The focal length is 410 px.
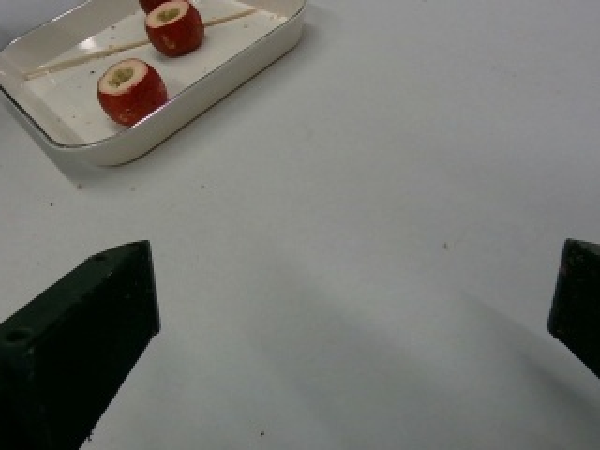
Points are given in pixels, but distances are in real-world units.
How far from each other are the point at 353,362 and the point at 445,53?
15.1 centimetres

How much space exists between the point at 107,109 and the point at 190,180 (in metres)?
0.058

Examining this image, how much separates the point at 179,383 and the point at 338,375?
0.047m

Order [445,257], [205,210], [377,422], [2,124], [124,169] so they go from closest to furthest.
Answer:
1. [377,422]
2. [445,257]
3. [205,210]
4. [124,169]
5. [2,124]

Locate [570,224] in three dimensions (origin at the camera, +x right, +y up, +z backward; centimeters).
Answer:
(8.5, 0.0, -12.5)

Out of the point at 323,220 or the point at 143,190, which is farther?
the point at 143,190

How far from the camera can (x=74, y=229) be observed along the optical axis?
17.0 centimetres

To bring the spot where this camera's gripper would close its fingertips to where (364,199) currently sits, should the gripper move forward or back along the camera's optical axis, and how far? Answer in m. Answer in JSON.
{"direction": "forward", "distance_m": 0.036}

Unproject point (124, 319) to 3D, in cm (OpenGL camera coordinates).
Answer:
(-3.3, -1.8, -7.9)

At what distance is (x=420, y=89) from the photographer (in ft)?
0.584

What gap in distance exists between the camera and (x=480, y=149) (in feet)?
0.494

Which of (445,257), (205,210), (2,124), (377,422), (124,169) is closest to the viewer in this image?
(377,422)

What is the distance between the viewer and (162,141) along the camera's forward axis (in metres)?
0.191

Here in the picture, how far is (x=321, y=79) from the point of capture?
19.7cm

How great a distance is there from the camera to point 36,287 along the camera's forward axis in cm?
15.5

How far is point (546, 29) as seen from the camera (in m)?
0.185

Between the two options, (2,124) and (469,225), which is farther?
(2,124)

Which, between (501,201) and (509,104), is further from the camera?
(509,104)

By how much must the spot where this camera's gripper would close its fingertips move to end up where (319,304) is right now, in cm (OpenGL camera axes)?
(-0.7, -1.8, -1.5)

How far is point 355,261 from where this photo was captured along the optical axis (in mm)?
133

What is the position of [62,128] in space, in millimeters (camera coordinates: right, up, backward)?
(-122, 50, -213)

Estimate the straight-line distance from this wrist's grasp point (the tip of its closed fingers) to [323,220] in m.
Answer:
0.035

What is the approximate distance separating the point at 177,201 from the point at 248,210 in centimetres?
3.3

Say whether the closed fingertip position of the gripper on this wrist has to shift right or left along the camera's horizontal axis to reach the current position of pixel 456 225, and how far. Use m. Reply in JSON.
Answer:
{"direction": "right", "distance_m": 0.039}

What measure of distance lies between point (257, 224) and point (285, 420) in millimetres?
69

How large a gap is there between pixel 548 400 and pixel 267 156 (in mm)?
128

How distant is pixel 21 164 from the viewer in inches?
8.11
